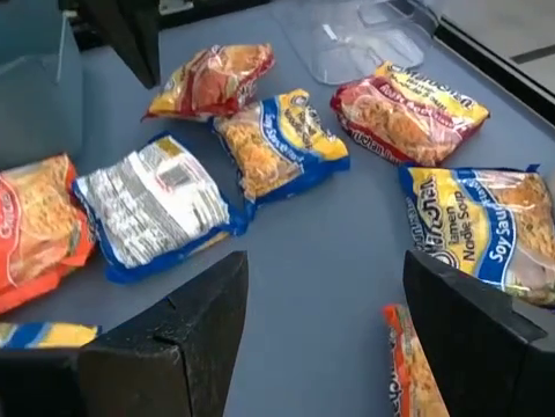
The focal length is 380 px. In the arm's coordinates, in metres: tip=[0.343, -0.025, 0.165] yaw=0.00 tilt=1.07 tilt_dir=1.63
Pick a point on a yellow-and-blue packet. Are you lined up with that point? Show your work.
Yellow-and-blue packet: pixel (287, 152)
Where the gripper would land if it went straight down: (340, 408)
Gap right in the picture ≈ -0.034 m
Gap up in the picture ≈ 0.196 m
Picture right, in the arm's axes = (cos(yaw), sin(yaw)) = (cos(0.00), sin(0.00)) = (1.000, 0.000)
Picture up, in the arm's axes = (-sin(yaw), cos(yaw)) = (0.000, 1.000)
Move = gap right × picture right + gap up × picture up = -0.034 × (1.000, 0.000) + 0.196 × (0.000, 1.000) = (-0.034, 0.196) m
Goal = tip + move = (0.343, -0.025) + (-0.034, 0.196) = (0.309, 0.171) m
Length of the move = √((-0.034)² + 0.196²) = 0.199 m
Lined up (within 0.02 m)? 0.199 ≥ 0.02, so no
